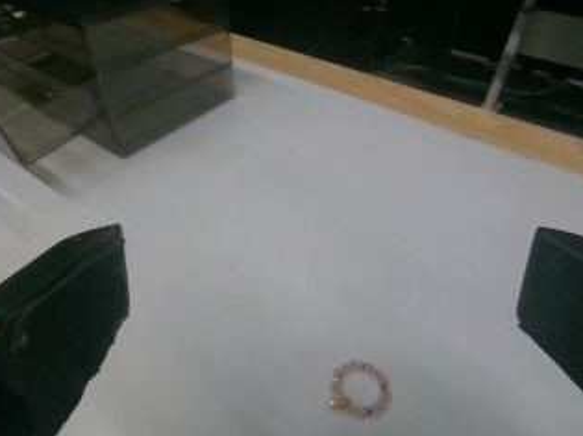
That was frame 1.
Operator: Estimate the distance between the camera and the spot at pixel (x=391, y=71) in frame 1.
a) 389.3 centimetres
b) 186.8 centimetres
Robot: b
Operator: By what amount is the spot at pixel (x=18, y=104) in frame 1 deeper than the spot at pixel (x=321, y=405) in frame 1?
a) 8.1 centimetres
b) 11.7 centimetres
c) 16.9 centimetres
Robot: c
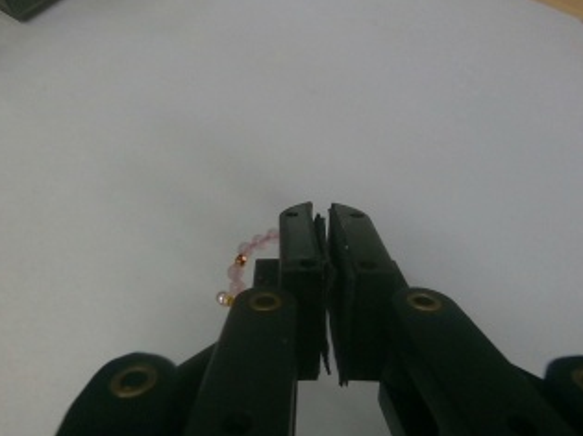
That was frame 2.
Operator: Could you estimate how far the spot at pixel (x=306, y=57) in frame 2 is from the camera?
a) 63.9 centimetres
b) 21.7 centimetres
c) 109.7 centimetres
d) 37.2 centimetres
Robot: b
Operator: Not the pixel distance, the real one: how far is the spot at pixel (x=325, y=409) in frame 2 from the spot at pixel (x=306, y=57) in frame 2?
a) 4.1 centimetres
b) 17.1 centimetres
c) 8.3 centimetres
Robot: b
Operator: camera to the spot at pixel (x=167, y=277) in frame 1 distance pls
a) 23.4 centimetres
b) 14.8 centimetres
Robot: a
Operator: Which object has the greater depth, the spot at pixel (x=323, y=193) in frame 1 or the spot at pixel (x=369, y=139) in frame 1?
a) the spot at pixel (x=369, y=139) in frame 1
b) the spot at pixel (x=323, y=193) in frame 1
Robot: a
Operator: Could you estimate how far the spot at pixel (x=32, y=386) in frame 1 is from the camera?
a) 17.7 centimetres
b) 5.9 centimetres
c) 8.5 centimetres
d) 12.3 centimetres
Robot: b
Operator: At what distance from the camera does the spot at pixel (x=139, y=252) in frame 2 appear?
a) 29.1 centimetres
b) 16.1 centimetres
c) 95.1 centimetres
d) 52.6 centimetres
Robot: b
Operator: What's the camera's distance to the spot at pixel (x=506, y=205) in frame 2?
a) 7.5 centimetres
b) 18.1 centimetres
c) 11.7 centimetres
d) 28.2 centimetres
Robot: b
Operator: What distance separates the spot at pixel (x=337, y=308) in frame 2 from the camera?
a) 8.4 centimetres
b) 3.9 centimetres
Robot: a
